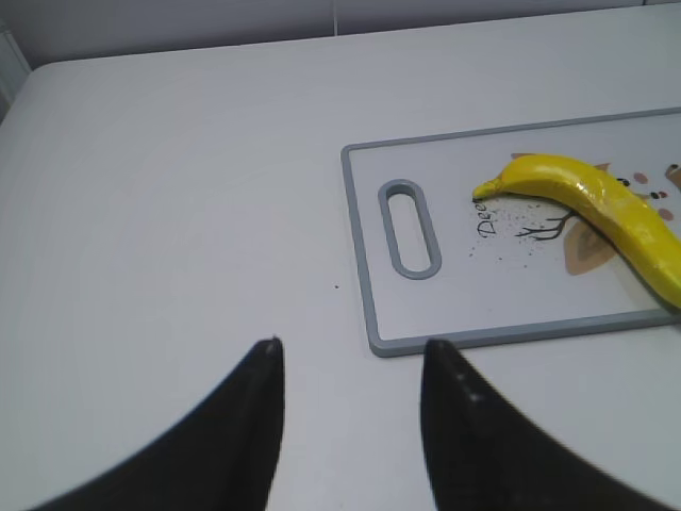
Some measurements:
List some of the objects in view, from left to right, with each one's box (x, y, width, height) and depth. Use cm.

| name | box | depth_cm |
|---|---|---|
| white cutting board | [343, 111, 338, 245] | 40.8 |
| yellow banana | [472, 154, 209, 154] | 39.0 |

